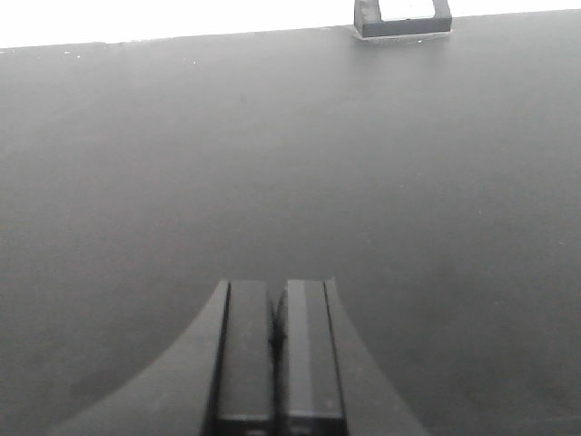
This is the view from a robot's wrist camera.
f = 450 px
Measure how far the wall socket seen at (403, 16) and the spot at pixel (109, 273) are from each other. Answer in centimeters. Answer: 66.1 centimeters.
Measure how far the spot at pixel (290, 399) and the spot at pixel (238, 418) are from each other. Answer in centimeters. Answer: 0.9 centimeters.
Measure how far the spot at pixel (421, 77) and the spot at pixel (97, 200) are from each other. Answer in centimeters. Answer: 43.0 centimeters.
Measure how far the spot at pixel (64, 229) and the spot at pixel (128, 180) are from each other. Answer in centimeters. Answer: 7.5 centimeters.
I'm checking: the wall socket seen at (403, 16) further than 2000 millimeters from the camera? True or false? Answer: False.
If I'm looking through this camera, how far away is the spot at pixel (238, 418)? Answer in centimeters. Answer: 7.4 centimeters.
